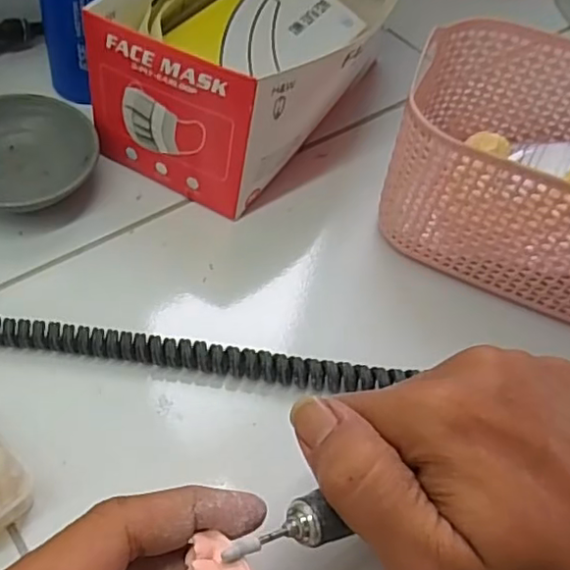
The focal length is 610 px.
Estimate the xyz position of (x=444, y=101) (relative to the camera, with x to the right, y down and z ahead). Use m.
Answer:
(0.091, -0.106, 0.394)

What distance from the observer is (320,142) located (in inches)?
16.18

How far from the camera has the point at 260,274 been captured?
33.7 centimetres

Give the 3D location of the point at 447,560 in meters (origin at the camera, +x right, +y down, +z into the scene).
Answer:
(0.045, 0.079, 0.176)

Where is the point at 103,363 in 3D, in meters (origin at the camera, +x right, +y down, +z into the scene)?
(-0.088, 0.038, 0.285)

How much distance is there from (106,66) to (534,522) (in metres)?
0.282

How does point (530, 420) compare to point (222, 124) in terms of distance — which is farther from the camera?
point (222, 124)

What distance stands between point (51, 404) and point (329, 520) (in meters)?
0.143

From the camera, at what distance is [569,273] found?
0.320m

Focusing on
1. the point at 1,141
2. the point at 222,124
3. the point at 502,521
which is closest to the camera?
the point at 502,521

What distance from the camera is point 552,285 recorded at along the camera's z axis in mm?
329

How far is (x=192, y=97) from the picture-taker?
311 millimetres

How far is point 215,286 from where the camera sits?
32.6cm

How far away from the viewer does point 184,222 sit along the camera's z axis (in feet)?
1.151

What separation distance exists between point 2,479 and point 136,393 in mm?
71

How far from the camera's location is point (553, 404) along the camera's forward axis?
207mm

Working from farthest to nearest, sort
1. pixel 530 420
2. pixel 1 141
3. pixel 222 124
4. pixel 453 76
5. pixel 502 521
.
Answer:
1. pixel 453 76
2. pixel 1 141
3. pixel 222 124
4. pixel 530 420
5. pixel 502 521

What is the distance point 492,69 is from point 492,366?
0.231 m

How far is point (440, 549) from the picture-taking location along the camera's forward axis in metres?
0.176

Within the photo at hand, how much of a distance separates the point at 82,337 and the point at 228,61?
0.616ft

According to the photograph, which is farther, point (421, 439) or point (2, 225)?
point (2, 225)

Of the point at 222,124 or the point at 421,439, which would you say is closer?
the point at 421,439

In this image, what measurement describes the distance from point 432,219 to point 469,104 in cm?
10.6
